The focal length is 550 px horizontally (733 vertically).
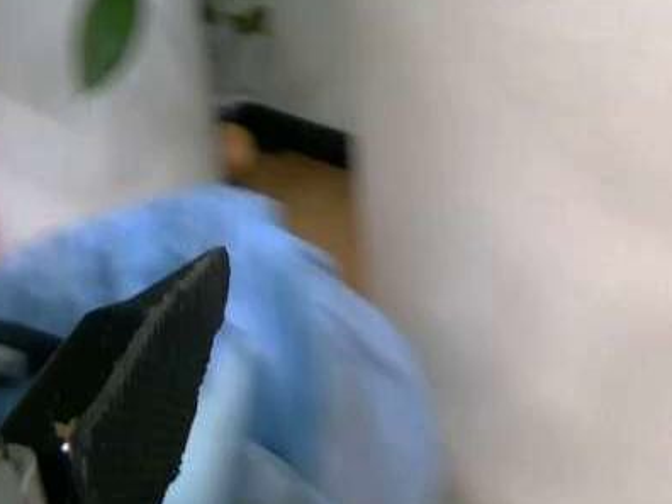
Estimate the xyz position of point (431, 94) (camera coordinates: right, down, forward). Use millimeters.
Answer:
(56, -67, 312)

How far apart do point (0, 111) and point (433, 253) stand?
588 mm

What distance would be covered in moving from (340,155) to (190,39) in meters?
0.42

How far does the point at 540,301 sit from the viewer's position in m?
0.29

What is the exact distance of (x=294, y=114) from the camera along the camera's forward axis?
1.17 m

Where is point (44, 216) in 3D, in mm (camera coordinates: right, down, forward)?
(-383, -35, 785)

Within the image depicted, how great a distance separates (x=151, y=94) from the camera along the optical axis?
0.73 meters

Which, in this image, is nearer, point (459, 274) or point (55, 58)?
point (459, 274)

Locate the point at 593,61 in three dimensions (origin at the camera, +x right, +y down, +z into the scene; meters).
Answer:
(0.110, -0.061, 0.224)

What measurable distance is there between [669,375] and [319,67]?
894 millimetres

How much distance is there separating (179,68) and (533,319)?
0.58 meters

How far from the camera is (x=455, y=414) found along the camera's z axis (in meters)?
0.39

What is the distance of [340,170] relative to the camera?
1111 mm

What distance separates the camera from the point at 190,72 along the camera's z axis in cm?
75.8

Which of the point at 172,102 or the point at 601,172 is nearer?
the point at 601,172

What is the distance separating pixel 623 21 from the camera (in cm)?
21.0

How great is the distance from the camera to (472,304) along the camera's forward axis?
1.090 feet

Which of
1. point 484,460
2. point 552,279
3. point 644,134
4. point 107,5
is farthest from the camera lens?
point 107,5

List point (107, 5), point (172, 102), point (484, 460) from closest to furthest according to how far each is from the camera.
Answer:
point (484, 460) < point (107, 5) < point (172, 102)

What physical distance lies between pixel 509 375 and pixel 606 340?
70 millimetres

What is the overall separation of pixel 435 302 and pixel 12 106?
0.58 meters

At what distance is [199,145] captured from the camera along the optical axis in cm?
79.8
